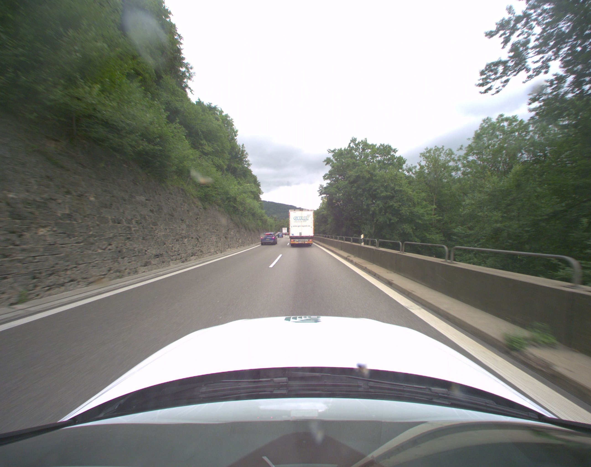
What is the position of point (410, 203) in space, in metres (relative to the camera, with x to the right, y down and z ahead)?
(12.09, -3.14, 24.10)

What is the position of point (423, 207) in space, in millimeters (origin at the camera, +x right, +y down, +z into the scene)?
(15847, -3128, 28356)

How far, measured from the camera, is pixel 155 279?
7578 millimetres

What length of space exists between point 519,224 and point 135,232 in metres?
17.5

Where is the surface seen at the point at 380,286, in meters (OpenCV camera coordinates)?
(2.25, 1.51, 6.17)

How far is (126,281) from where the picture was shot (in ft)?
23.4

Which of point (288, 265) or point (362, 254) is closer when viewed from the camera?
point (288, 265)

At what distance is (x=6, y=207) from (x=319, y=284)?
752 cm

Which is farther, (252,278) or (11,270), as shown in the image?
(252,278)

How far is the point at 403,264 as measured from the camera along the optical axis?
7.15 m

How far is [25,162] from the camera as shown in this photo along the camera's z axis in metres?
5.47

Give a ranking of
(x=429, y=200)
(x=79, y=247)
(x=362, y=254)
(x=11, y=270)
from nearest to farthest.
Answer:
(x=11, y=270), (x=79, y=247), (x=362, y=254), (x=429, y=200)

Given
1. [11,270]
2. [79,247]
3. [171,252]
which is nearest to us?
[11,270]

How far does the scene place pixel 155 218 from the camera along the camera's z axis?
1004cm

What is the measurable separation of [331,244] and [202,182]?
1329 centimetres

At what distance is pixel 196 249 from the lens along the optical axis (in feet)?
42.7

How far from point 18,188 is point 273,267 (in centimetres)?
762

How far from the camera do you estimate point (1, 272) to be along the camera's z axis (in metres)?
4.53

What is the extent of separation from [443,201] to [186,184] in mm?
38173

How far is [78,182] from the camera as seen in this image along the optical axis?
6.73m

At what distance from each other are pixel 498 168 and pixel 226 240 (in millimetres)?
30356

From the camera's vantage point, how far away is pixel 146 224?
9299 mm

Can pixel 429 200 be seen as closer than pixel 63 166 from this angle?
No
